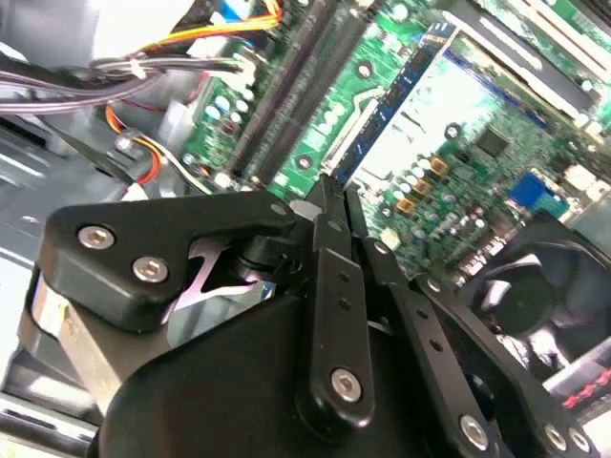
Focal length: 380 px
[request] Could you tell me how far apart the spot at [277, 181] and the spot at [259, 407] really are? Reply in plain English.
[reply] The actual distance between the spot at [277, 181] and the spot at [259, 407] is close to 234 mm.
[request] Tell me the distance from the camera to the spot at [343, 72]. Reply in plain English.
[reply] In this image, the depth of the spot at [343, 72] is roughly 246 mm.
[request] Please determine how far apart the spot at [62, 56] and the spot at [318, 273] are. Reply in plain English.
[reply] The distance of the spot at [62, 56] from the spot at [318, 273] is about 280 mm.
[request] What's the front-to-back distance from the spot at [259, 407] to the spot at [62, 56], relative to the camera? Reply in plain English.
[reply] The depth of the spot at [62, 56] minus the depth of the spot at [259, 407] comes out to 203 mm.
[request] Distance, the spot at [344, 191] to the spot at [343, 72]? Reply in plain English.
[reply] The segment joining the spot at [344, 191] and the spot at [343, 72] has a length of 117 mm.
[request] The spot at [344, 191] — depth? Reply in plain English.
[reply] Looking through the camera, the spot at [344, 191] is about 167 mm away.
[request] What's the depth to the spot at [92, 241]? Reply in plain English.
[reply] From where the picture was taken, the spot at [92, 241] is about 73 mm away.
